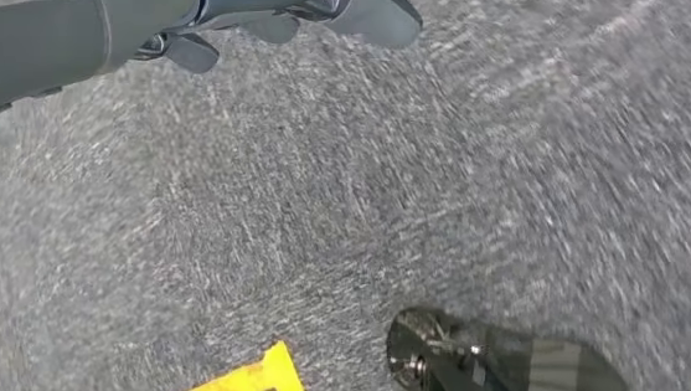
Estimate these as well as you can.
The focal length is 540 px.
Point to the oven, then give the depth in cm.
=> I'd need a view that shows the oven, and this one doesn't.
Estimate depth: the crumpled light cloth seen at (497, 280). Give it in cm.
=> I don't see the crumpled light cloth anywhere in the frame.
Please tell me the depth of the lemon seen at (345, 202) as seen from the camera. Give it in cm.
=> I don't see the lemon anywhere in the frame.
Let me check the distance from point (247, 243) to point (310, 144). Give it in cm.
=> Approximately 12 cm.
Locate the carpet and estimate the distance from the camera (cm).
=> (499, 175), 45 cm
